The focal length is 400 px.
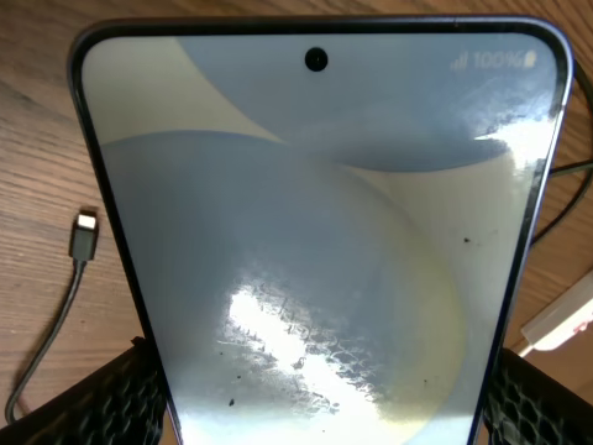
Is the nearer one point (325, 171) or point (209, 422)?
point (325, 171)

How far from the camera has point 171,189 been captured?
7.0cm

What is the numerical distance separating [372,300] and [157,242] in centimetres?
4.2

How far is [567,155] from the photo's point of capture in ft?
0.89

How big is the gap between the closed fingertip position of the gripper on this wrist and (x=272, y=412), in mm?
16

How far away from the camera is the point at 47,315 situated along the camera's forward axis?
0.819 feet

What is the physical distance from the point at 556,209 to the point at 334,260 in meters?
0.32

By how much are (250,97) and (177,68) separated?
1.1 cm

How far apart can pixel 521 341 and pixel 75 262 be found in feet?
1.59

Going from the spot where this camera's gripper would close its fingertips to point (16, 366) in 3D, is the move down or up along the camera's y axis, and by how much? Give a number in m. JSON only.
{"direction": "down", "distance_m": 0.059}

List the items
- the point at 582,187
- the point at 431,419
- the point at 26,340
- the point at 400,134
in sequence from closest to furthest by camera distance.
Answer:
the point at 400,134 < the point at 431,419 < the point at 26,340 < the point at 582,187

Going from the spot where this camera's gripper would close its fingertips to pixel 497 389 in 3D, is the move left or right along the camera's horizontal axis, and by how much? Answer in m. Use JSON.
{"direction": "right", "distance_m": 0.037}

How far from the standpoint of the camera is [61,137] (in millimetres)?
182

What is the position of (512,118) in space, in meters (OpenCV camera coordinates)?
(0.033, -0.016, 0.059)

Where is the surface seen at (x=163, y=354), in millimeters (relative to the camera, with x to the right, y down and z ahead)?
(-28, 28, 87)

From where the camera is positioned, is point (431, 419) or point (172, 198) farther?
point (431, 419)

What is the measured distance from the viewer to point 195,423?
3.81 inches

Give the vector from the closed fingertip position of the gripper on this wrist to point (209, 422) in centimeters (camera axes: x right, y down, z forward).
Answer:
(-2.8, 1.3, 0.1)

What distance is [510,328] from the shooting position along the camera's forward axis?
1.450 ft

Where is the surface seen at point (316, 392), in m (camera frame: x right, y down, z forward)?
(0.005, 0.038, 0.090)

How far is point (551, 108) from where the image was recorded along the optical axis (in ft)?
0.19

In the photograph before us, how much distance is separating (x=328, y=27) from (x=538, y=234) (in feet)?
1.11

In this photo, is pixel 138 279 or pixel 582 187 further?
pixel 582 187

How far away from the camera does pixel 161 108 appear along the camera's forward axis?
0.209 ft

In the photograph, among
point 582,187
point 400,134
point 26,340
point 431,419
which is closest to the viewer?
point 400,134

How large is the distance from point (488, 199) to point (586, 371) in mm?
794

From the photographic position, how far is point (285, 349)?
0.278 feet
